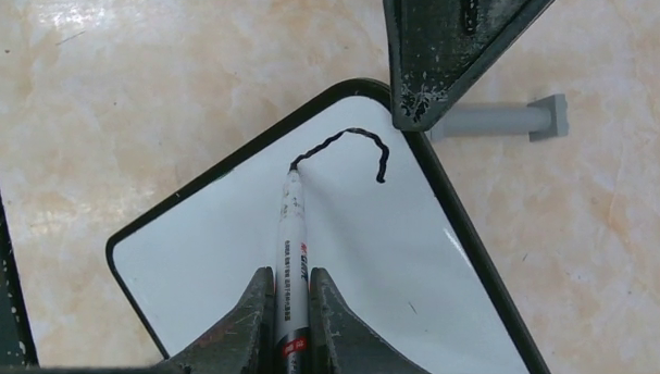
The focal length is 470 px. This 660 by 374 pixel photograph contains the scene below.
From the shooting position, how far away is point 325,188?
0.19 metres

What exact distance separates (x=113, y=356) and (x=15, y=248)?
0.301 feet

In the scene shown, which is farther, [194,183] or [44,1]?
[44,1]

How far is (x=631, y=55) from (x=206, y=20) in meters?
0.36

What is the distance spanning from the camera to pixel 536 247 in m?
0.39

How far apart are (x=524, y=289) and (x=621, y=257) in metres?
0.10

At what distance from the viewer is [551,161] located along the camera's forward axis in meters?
0.40

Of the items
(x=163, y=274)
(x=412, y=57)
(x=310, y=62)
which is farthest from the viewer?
(x=310, y=62)

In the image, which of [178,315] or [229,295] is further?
[178,315]

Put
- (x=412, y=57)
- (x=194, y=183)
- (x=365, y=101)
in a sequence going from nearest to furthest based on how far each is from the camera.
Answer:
(x=412, y=57) < (x=365, y=101) < (x=194, y=183)

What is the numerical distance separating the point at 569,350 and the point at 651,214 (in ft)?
0.47

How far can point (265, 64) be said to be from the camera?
0.33 m

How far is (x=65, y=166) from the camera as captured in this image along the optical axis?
0.29 metres

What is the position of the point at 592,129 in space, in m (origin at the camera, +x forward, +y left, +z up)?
(0.410, -0.222, 0.048)

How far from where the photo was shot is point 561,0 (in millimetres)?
410

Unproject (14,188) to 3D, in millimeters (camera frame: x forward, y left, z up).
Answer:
(285, 198, -1)

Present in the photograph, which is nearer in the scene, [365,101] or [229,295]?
[365,101]

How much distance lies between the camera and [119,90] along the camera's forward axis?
0.31 m

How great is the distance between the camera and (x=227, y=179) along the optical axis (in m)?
0.21

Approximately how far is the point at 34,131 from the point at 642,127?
482 mm

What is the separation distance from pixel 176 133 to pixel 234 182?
5.13 inches

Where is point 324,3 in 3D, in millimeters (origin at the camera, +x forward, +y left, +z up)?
(350, 5, 133)

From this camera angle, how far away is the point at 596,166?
1.342ft
